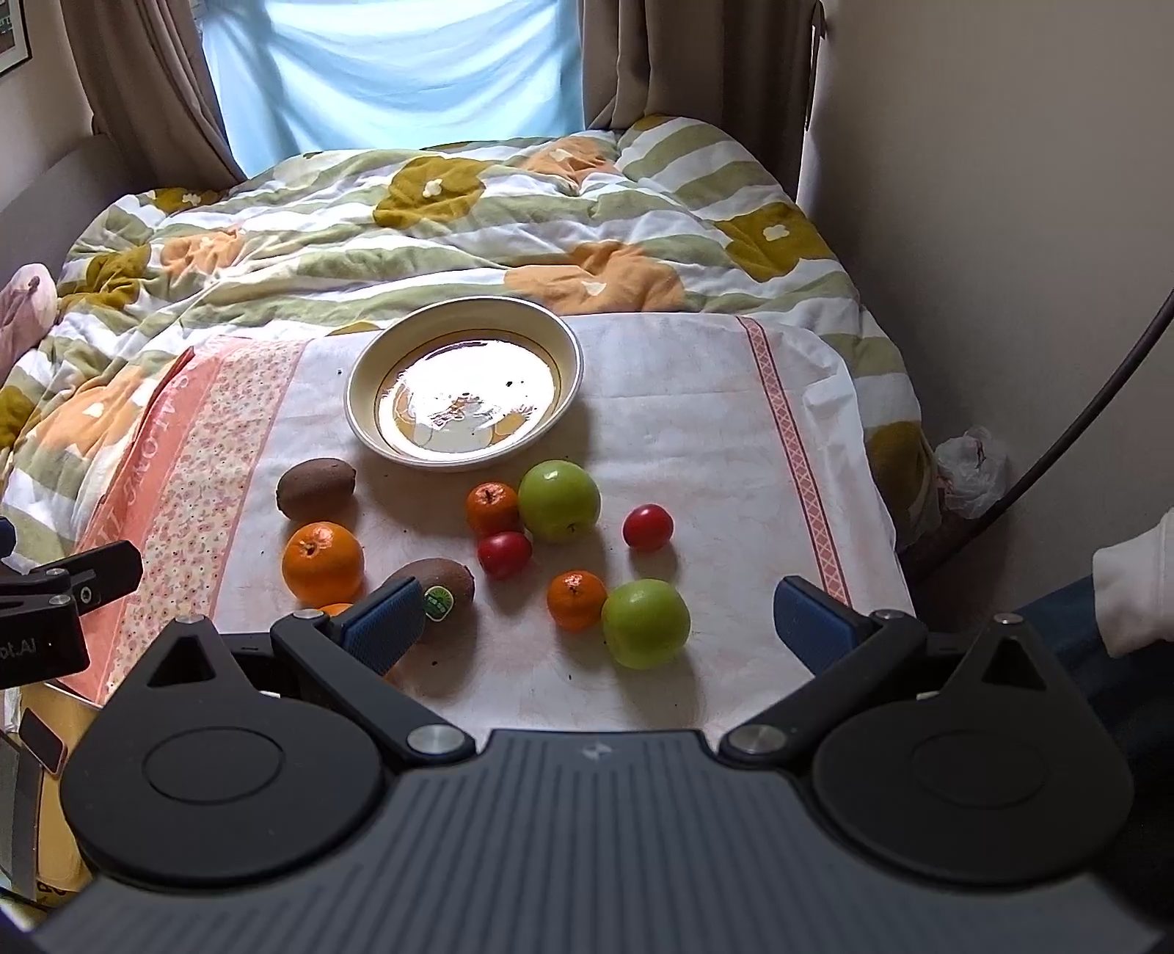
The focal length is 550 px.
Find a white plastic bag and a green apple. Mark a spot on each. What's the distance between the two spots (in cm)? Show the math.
White plastic bag: pixel (972, 461), depth ≈ 72.6 cm
Green apple: pixel (646, 614), depth ≈ 29.4 cm
Gap in the image plane ≈ 58.3 cm
Depth gap = 72.6 - 29.4 = 43.2 cm
Total distance = √(gap in the image plane² + depth gap²) = √(58.3² + 43.2²) = 72.6 cm
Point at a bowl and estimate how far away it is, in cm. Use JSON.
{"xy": [467, 382], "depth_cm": 46.1}
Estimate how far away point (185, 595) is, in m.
0.334
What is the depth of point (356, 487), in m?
0.401
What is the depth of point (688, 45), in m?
1.022
